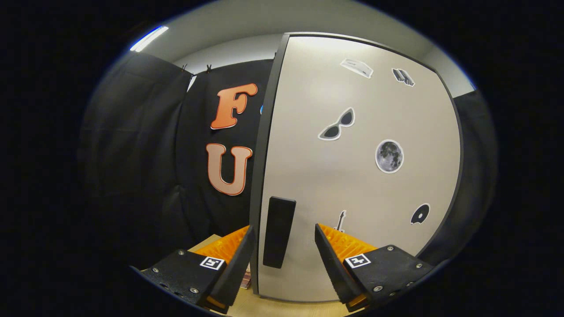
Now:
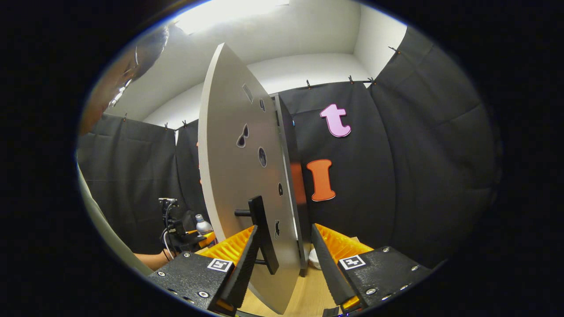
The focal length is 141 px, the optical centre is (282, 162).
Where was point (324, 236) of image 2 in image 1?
on the gripper
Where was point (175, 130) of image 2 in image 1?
[193, 75]
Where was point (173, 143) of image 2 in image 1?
[184, 88]
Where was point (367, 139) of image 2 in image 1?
hidden
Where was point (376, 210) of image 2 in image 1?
hidden
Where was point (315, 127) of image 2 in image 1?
hidden
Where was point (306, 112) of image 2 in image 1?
hidden
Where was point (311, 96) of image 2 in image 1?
hidden
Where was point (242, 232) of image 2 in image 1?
on the gripper
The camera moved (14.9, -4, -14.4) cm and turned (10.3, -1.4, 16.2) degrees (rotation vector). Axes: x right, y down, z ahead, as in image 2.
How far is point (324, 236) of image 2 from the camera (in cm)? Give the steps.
In image 1: it moves with the camera, so can't triangulate
Depth ≈ 11.0 cm
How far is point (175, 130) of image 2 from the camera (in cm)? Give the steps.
In image 1: (193, 75)
Lens distortion: too large to triangulate
Depth ≈ 102.8 cm
